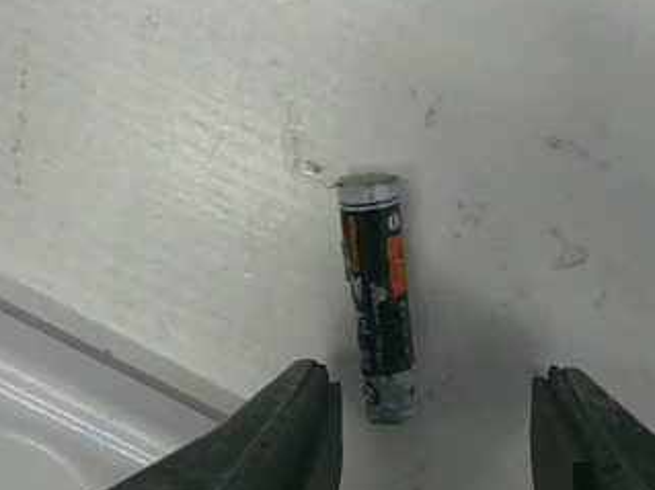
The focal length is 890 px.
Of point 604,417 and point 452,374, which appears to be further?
point 452,374

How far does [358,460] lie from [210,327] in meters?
0.036

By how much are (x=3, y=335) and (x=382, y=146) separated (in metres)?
0.075

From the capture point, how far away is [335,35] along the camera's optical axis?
14.3 centimetres

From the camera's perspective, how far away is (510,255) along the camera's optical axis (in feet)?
0.484

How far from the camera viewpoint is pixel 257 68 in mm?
146

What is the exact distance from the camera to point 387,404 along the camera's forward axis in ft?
0.492

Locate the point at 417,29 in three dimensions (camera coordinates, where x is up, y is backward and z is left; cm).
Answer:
(3.4, -14.0, -1.5)

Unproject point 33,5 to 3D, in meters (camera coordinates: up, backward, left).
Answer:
(0.038, -0.150, 0.046)

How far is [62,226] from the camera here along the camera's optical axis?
0.528ft

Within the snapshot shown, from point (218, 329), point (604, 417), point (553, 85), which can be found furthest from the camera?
point (218, 329)

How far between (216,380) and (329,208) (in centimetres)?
3.9

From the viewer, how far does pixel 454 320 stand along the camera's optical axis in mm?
153

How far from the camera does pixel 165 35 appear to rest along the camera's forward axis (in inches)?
5.82

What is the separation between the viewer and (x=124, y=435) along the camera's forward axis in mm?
160

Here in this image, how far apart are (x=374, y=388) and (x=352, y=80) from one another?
0.051 metres

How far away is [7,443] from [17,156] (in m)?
0.048

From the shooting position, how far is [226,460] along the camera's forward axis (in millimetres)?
99

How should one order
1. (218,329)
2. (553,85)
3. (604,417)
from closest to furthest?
(604,417)
(553,85)
(218,329)

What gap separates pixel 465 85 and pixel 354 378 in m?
0.055

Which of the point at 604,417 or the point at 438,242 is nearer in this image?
the point at 604,417

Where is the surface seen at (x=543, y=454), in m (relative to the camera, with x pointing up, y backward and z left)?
(-0.031, -0.128, -0.032)
